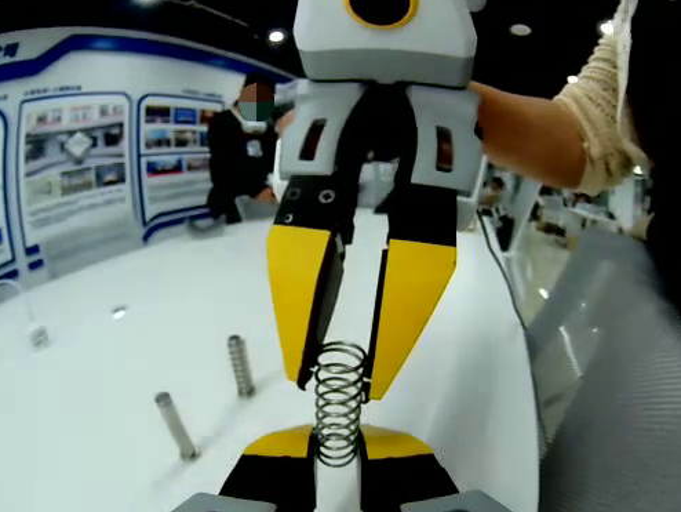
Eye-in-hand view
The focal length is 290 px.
Question: How far back from the lens is the spot at (447, 333), in cm? Leave out the unit.
Answer: 32.7

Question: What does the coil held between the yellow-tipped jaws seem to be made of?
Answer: It seems to be made of metal wire.

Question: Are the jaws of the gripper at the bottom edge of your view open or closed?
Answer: Closed on something

Question: Is the spot at (353, 40) further back in the scene than the bare metal pin @ (175, 427)?
Answer: No

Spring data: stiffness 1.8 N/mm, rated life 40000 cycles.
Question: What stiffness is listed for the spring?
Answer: 1.8 N/mm

Question: How far is the spot at (173, 159) from where the picture was taken, in cm? Leave out the unit.
Answer: 207.2

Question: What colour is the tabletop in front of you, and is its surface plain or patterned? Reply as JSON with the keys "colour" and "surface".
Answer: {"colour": "white", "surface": "plain"}

